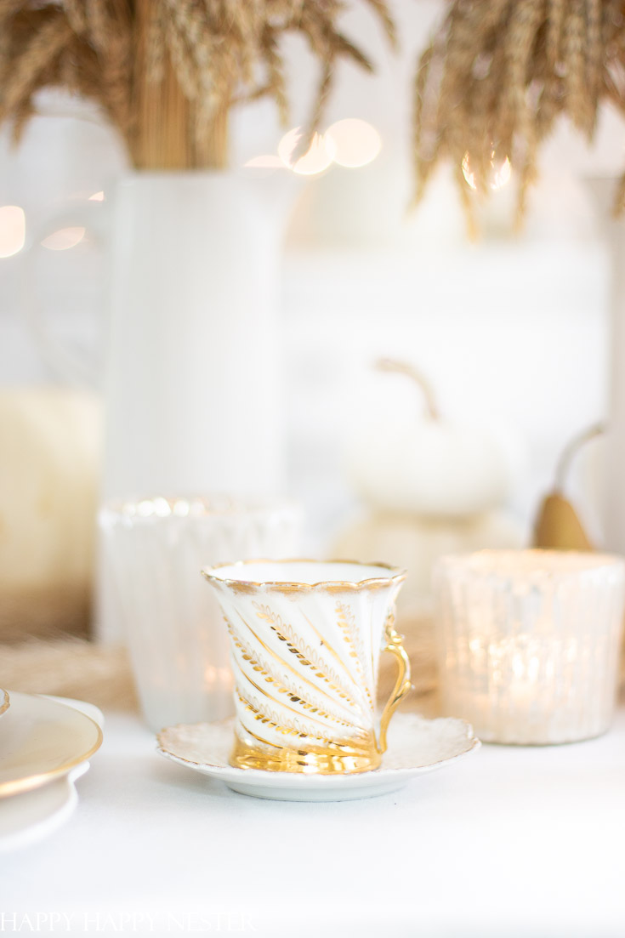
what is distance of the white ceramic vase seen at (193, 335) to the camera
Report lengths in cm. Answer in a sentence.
From where the picture was taken, the white ceramic vase seen at (193, 335) is about 78.6 cm away.
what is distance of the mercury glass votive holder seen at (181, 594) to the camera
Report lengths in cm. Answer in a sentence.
From where the picture was taken, the mercury glass votive holder seen at (181, 594) is about 64.8 cm away.
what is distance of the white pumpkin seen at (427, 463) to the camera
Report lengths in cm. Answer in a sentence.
From where the picture was taken, the white pumpkin seen at (427, 463) is about 83.6 cm away.
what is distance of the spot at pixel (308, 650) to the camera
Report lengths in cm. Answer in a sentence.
From where the picture was taken, the spot at pixel (308, 650) is about 56.4 cm away.
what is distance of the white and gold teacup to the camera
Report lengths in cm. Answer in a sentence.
From where the picture was taken, the white and gold teacup is about 56.5 cm away.
